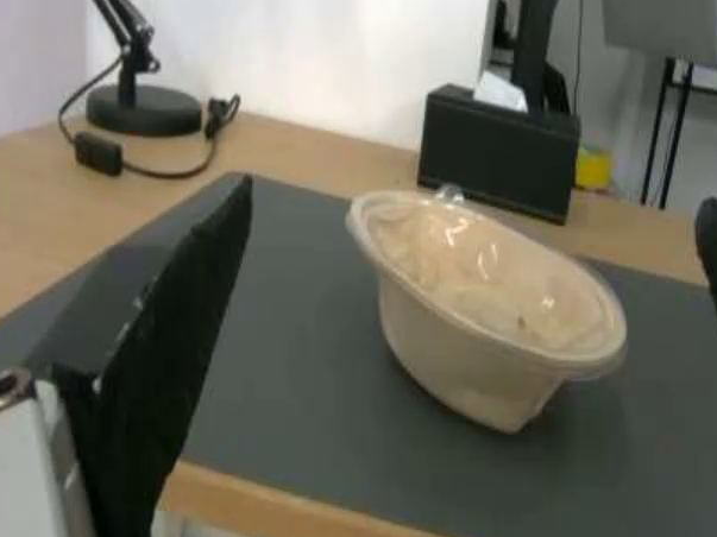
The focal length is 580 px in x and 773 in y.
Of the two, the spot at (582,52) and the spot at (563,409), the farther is the spot at (582,52).
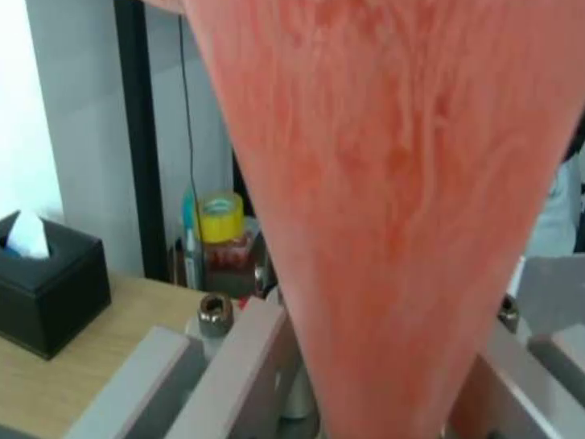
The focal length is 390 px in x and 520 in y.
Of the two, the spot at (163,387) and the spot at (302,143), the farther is the spot at (163,387).
